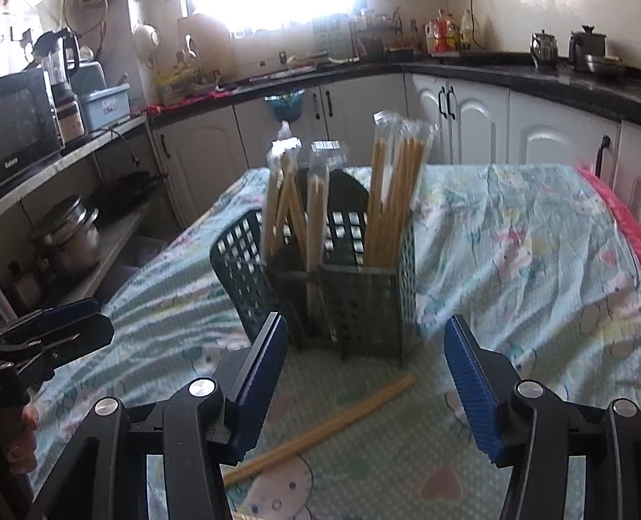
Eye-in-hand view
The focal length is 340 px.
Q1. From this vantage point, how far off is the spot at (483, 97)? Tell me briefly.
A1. It's about 877mm away.

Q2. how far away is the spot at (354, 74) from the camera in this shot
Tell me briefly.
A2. Close to 1415mm.

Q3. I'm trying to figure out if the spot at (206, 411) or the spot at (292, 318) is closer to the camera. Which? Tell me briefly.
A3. Should be the spot at (206, 411).

